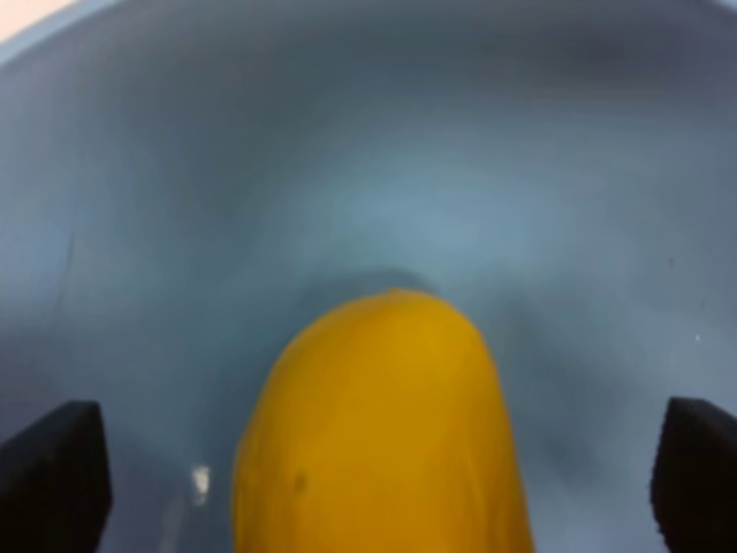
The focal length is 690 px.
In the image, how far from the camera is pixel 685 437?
0.112m

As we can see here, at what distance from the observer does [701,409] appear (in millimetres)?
113

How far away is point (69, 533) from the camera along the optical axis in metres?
0.105

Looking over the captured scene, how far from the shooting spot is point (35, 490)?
0.311 ft

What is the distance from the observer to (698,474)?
108mm

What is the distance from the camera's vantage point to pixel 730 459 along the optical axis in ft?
0.330

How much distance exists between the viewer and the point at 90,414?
0.372 feet

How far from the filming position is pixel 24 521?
0.092m
